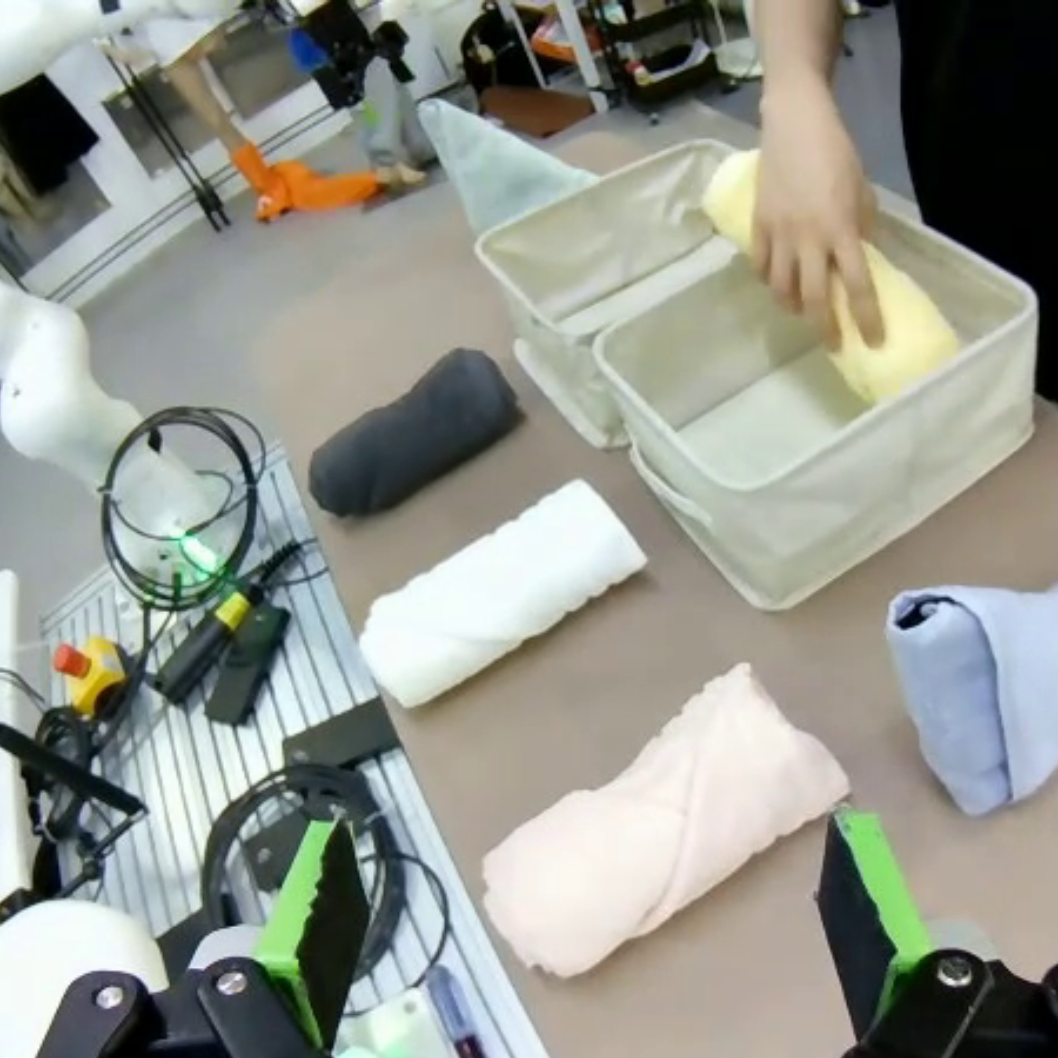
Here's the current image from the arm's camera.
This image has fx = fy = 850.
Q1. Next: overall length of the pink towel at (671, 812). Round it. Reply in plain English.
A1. Around 21 centimeters, longest side.

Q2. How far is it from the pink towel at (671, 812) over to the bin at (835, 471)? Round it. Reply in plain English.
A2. Best guess: 23 centimeters.

